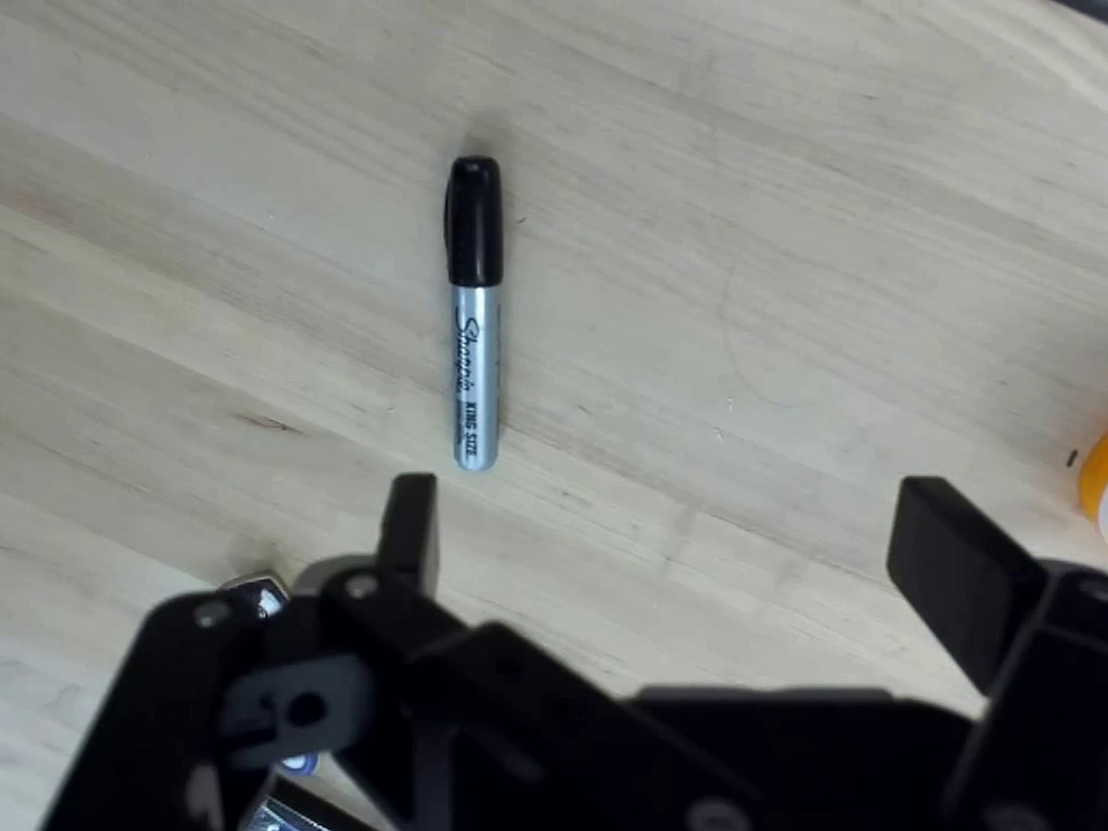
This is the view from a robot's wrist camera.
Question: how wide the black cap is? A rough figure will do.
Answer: about 2cm

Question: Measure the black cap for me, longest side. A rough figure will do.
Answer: about 5cm

